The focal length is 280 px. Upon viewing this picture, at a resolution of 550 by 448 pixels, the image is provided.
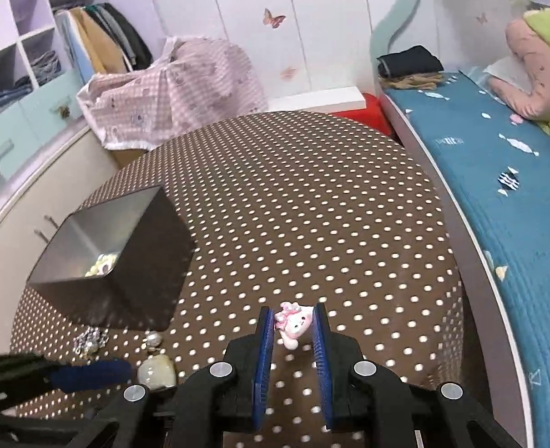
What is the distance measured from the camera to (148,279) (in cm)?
18.0

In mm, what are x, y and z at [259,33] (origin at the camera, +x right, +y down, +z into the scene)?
(-102, -1088, 1341)

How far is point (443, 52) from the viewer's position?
1.211 meters

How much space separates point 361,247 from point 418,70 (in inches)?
54.32

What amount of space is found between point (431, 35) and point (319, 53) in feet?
2.245

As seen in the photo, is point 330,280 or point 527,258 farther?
point 527,258

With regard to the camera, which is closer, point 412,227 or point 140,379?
point 140,379

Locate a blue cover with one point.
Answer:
(546, 229)

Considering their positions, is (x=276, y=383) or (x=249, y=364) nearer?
(x=249, y=364)

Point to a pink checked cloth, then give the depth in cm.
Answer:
(173, 87), 87.0 cm

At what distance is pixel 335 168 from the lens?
284mm

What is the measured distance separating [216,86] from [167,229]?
3.617ft

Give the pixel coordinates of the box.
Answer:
(113, 260)

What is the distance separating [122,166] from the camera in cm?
115.0

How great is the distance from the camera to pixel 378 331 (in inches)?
5.78

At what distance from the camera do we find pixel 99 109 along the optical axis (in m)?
0.946

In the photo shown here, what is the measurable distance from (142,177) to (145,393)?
42.3cm

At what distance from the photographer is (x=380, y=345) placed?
0.140m

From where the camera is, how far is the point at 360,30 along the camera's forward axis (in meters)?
1.259

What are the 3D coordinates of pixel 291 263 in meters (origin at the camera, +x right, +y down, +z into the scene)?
(0.012, 0.029, 0.206)
